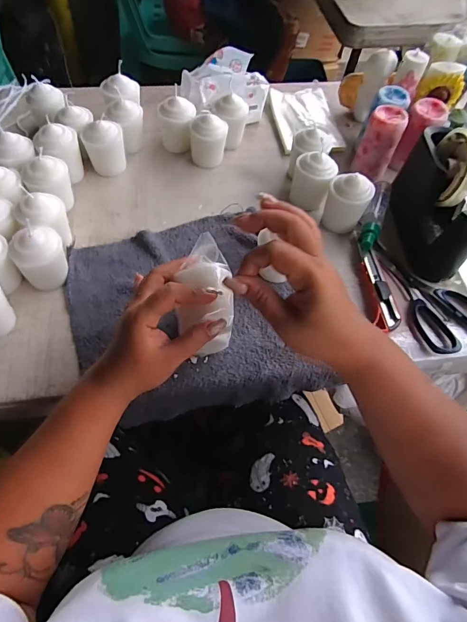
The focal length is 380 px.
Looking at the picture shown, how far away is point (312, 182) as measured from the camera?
1.755 feet

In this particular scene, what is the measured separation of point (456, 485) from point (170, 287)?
27.2cm

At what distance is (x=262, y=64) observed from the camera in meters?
1.36

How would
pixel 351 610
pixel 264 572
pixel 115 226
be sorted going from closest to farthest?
1. pixel 351 610
2. pixel 264 572
3. pixel 115 226

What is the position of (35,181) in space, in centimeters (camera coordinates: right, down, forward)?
(-25.7, -16.7, 47.8)

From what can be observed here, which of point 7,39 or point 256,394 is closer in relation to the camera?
point 256,394

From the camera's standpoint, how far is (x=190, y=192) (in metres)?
0.57

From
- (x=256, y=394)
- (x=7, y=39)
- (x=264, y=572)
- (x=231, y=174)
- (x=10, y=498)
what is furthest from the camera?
(x=7, y=39)

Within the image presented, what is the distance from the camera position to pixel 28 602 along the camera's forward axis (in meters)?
0.28

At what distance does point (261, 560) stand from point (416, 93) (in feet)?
2.34

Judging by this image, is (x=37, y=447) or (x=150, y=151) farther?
(x=150, y=151)

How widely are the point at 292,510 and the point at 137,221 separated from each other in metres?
0.43

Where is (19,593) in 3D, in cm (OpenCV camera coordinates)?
(-16.7, 22.0, 27.9)

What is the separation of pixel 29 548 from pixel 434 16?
128.3 cm

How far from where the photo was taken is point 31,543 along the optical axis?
0.941 feet

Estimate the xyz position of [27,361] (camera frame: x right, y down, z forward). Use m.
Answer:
(-0.228, 0.056, 0.404)

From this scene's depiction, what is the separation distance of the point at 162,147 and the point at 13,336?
0.38 metres

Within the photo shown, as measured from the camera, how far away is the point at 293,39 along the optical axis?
1.57 metres

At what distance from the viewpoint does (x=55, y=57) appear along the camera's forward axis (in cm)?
159.9

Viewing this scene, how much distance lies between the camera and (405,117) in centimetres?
55.7

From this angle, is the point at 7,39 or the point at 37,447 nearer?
the point at 37,447

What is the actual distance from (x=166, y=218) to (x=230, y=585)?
43.9 cm

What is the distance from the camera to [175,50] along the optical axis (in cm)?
137.6
